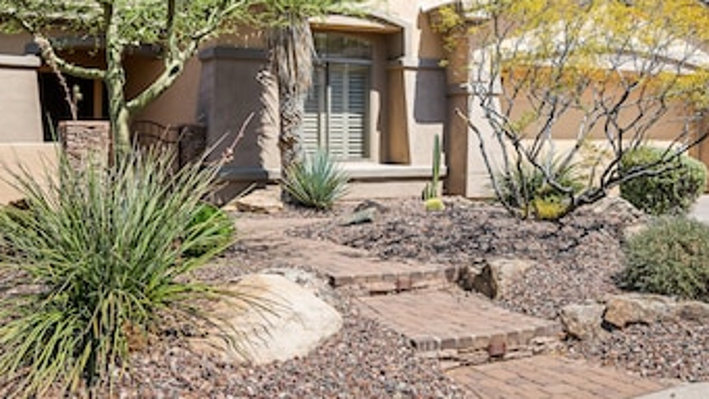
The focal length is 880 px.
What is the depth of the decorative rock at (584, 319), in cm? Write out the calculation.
Opposite edges: (559, 318), (603, 318)
True size ≈ 34.6 cm
Size in the image = 603 − 559 = 44 px
Distance = focal length × true size / size in the image = 880 × 34.6 / 44 = 692.0 cm
